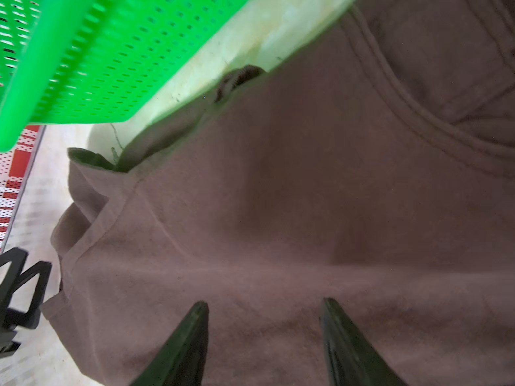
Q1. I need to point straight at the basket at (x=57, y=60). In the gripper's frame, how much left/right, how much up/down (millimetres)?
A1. left: 106 mm, then up: 95 mm

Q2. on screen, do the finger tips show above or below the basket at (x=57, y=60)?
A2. below

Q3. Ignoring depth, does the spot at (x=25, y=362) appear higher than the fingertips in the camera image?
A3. no

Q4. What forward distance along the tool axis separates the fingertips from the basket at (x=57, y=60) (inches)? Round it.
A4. 3 in

